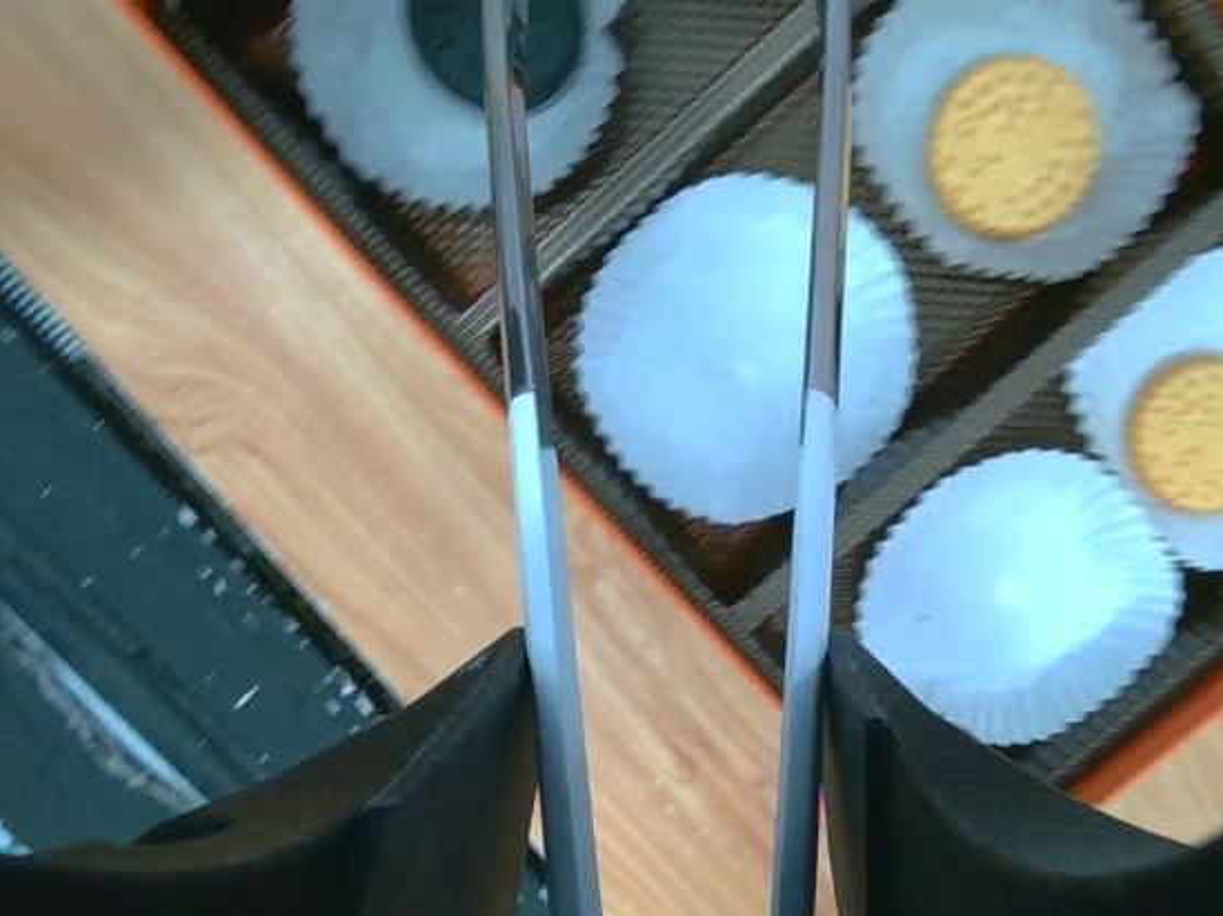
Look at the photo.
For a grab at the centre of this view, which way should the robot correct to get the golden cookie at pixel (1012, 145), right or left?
right
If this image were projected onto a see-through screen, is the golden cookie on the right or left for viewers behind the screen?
left
